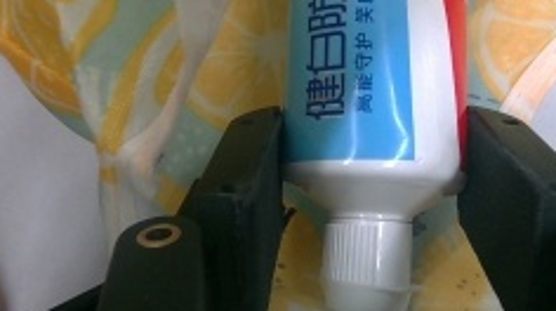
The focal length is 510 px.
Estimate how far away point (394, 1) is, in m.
0.086
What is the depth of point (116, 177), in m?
0.124
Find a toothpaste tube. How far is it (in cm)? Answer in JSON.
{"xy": [375, 34], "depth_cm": 8.5}
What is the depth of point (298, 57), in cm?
9.2
